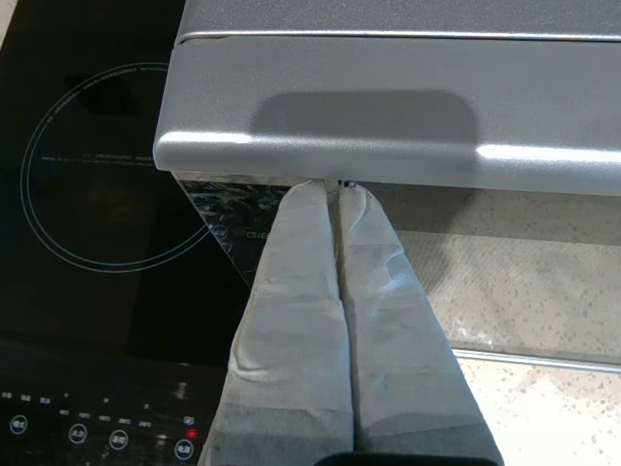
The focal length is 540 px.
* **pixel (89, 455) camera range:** 14 in
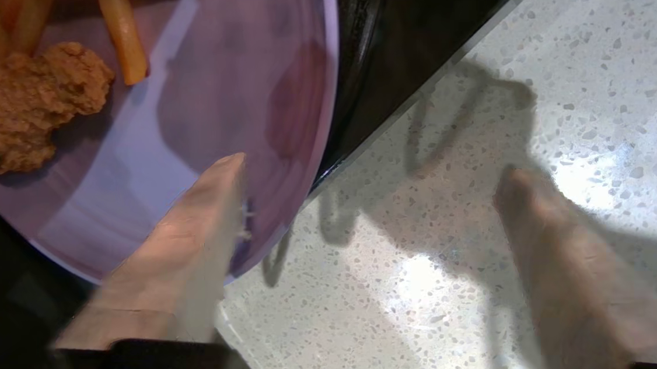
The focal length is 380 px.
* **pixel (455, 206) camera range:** 7 in
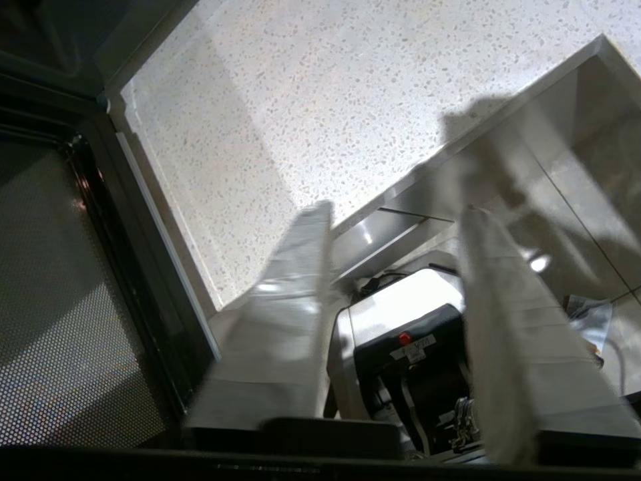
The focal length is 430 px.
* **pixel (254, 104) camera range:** 14 in
